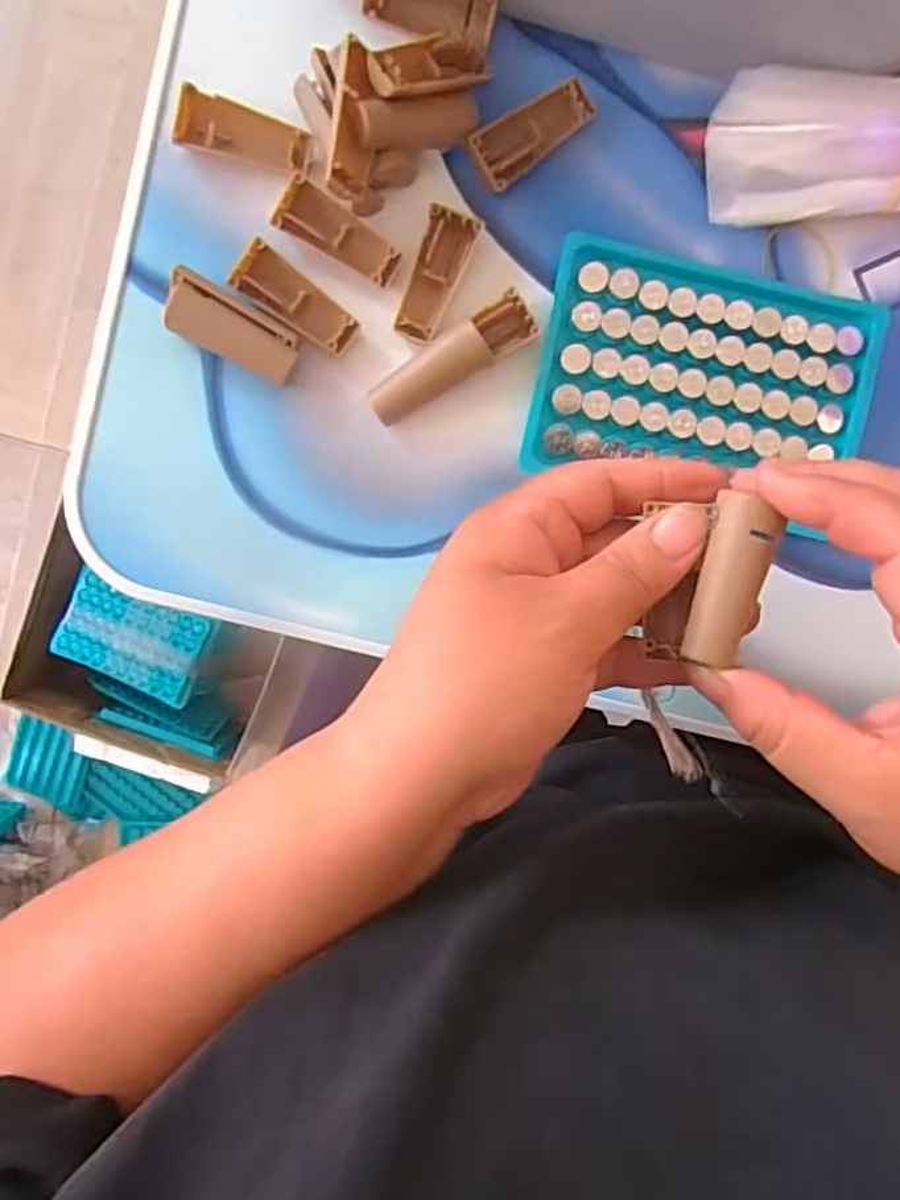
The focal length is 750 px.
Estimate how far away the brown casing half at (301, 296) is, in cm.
28.7
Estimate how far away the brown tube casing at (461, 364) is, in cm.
28.8
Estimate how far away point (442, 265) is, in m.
0.28
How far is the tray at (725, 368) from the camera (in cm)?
29.6
